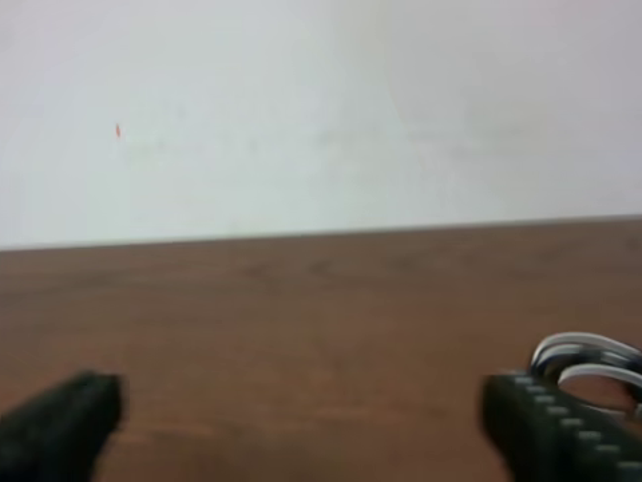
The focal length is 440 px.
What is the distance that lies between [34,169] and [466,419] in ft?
2.001

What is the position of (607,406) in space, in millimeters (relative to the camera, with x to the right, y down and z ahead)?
(239, 138, 368)

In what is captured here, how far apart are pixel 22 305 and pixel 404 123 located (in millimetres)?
536

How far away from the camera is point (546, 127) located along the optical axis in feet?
2.059

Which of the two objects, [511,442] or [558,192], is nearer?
[511,442]

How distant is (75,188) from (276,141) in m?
0.290

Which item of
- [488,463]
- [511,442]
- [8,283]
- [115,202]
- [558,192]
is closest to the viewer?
[511,442]

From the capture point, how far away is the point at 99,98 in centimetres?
55.0

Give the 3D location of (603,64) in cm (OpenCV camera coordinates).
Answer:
(38.2, -23.8, 59.8)

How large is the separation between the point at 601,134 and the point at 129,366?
2.266ft

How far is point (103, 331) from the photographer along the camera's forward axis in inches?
17.86

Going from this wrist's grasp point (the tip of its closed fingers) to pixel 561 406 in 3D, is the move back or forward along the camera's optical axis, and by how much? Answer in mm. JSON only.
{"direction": "back", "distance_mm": 19}

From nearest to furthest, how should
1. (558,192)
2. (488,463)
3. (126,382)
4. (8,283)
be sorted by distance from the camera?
(488,463) → (126,382) → (8,283) → (558,192)

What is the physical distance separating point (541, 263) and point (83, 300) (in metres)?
0.578

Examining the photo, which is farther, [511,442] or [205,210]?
[205,210]

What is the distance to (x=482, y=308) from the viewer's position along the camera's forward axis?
48.9 cm

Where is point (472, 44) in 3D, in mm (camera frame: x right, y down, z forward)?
(197, -255, 570)

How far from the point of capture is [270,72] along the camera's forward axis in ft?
1.834

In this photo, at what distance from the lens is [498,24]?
56.3 cm

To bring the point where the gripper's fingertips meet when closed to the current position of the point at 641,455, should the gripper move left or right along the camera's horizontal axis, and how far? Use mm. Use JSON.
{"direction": "right", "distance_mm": 49}

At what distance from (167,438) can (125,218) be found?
379 millimetres

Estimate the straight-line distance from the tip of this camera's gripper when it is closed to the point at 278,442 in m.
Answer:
0.271

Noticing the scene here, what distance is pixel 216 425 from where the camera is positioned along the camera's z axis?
349 mm

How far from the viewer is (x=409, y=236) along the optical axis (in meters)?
0.650

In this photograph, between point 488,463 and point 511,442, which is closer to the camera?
point 511,442

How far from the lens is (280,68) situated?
1.830 ft

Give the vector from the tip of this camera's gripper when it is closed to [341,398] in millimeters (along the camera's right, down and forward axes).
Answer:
(22, 101, 279)
